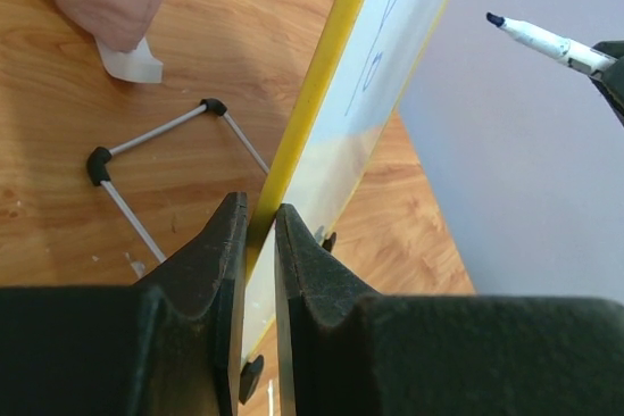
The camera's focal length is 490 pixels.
The distance between the lens and the marker is 7.5 inches.
The side-to-side move that centers the gripper on the marker is 4.7 inches to the right.
